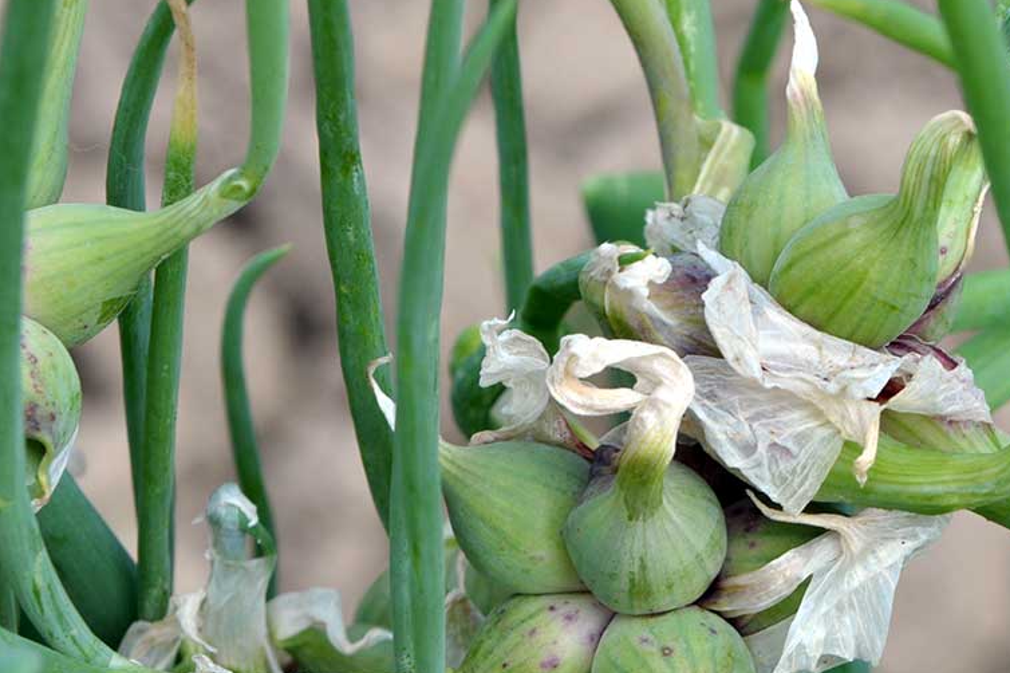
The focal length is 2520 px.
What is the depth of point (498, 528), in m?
0.319
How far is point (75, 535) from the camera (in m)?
0.347
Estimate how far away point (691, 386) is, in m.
0.310
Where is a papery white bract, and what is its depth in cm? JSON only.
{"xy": [828, 597], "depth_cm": 31.9}
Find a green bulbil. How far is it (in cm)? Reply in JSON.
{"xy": [784, 178], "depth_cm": 32.1}
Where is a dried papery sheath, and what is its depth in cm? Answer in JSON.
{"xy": [805, 392], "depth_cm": 31.1}
